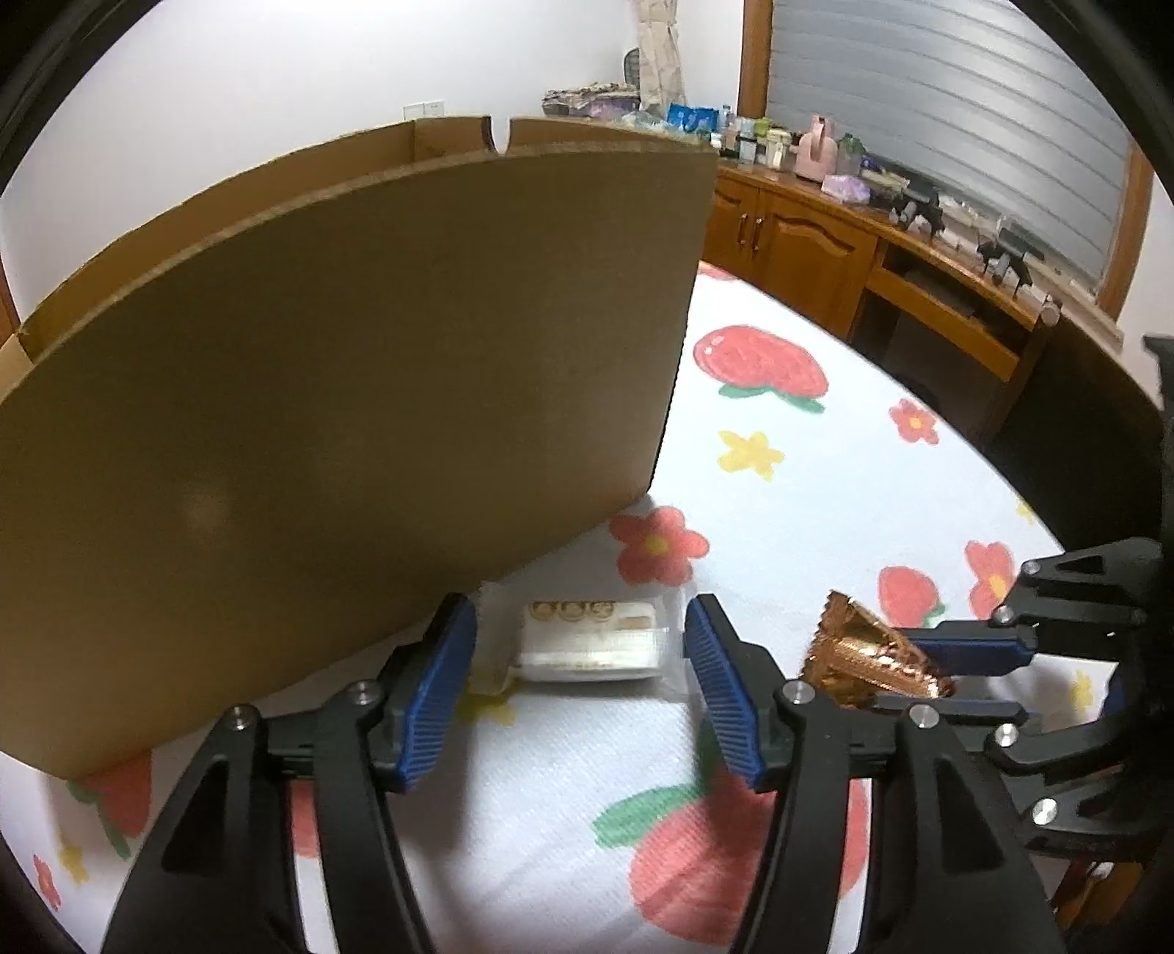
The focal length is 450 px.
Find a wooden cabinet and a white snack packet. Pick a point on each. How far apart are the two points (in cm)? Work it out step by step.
Wooden cabinet: at (800, 235), depth ≈ 98.7 cm
White snack packet: at (591, 643), depth ≈ 12.6 cm
Difference across the image ≈ 93.9 cm
Depth difference = 98.7 − 12.6 = 86.1 cm
Straight-line distance = √(difference across the image² + depth difference²) = √(93.9² + 86.1²) = 127.4 cm
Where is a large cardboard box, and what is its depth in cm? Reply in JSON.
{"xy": [353, 397], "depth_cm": 7.3}
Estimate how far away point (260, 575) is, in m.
0.085
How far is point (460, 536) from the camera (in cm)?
12.4
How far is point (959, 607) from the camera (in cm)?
14.3
